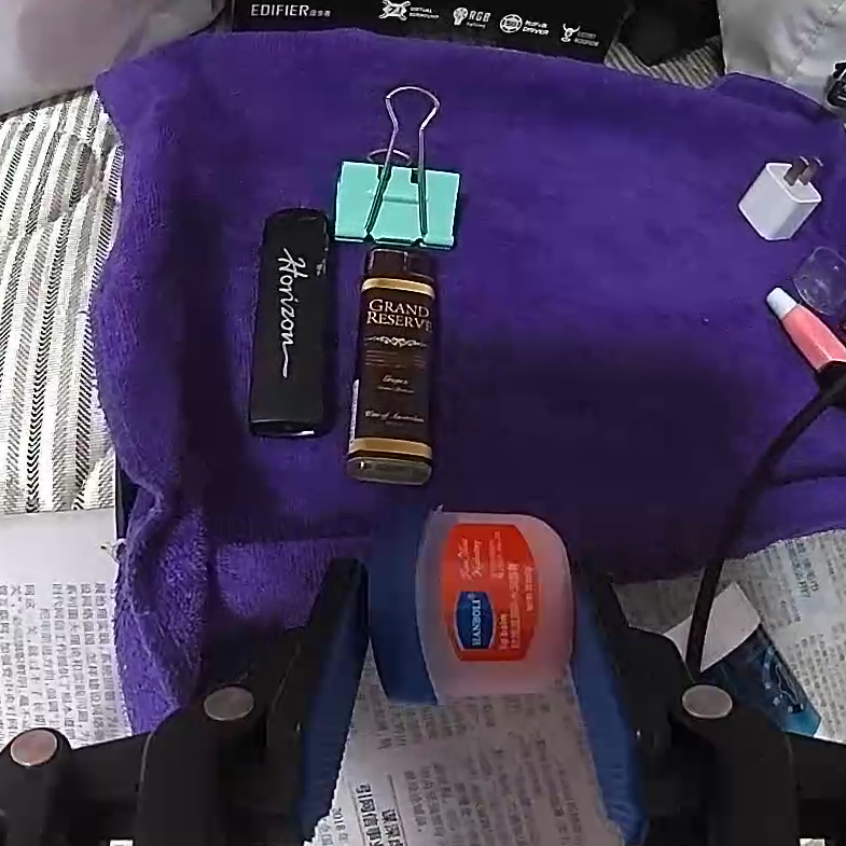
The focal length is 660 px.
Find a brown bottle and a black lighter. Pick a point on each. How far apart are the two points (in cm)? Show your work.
Brown bottle: at (396, 368), depth ≈ 18.6 cm
Black lighter: at (290, 335), depth ≈ 18.2 cm
Difference across the image ≈ 3.1 cm
Depth difference = 18.6 - 18.2 = 0.4 cm
Total distance = √(difference across the image² + depth difference²) = √(3.1² + 0.4²) = 3.1 cm
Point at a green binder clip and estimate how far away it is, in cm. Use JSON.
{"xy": [398, 206], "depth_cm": 21.7}
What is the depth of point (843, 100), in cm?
28.2
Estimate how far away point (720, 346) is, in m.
0.240
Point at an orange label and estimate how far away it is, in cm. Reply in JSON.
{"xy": [498, 610], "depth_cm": 10.6}
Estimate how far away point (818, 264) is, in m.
0.285
